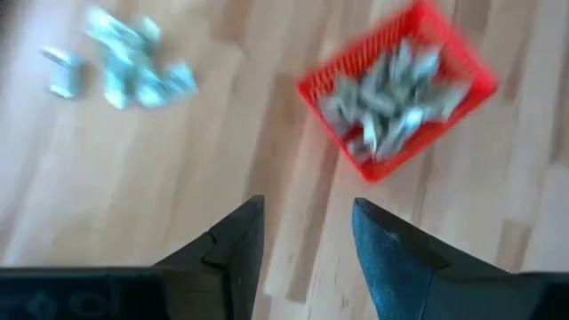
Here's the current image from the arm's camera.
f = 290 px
Based on this photo, what's the distance between the surface at (394,42) and the spot @ (398,102)? In mm, please. No need to be exact. Reply in plain English.

The 3D distance between the surface at (394,42) and the spot @ (398,102) comes to 67 mm.

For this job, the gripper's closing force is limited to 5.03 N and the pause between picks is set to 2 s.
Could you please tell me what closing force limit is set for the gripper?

The gripper's closing force is limited to 5.03 N.

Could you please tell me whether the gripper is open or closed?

The gripper is open, with a gap between its two fingers.

What's the z-distance of the spot @ (398,102) from the camera? In mm, please. No need to be exact. Reply in plain English.

The camera is separated from the spot @ (398,102) by 281 mm.

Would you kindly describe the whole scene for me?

Two dark gripper fingers reach in from the bottom of the view, above a light wooden surface. A red container holding a pile of small silvery-green items sits towards the upper right. More small, pale green items lie loose towards the upper left, and the picture is rather blurry.

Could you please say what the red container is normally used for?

Holding or storing small items.

Give me the range from the camera to the surface at (520,277). In mm, please. No need to be exact. Reply in plain English.

From the viewpoint of this photo, the surface at (520,277) is 40 mm away.

